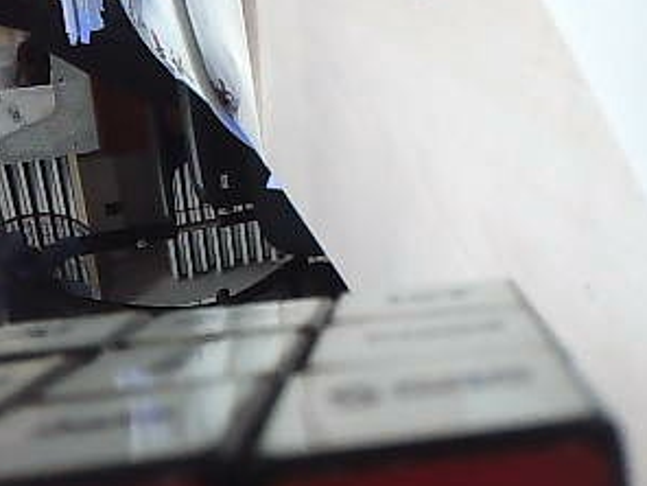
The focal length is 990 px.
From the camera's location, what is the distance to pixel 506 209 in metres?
0.26

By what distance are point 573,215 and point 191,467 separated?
0.18 m

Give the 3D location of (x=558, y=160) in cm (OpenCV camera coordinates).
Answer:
(5.4, -1.9, 22.6)

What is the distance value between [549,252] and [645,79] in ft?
0.20

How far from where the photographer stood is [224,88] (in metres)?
0.55

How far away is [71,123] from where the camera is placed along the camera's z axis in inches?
94.45

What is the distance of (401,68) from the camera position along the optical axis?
310mm

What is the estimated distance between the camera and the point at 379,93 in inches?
13.13

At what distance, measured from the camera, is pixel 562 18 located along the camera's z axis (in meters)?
0.21

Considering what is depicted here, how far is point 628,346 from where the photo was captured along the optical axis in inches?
8.36

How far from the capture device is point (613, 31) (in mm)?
195

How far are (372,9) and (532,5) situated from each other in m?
0.11

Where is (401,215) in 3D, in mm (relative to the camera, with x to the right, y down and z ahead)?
(26, -9, 335)

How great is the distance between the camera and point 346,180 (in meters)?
0.39

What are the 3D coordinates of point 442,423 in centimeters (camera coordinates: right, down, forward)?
(0.6, 1.0, 5.3)

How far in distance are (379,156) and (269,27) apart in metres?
0.14
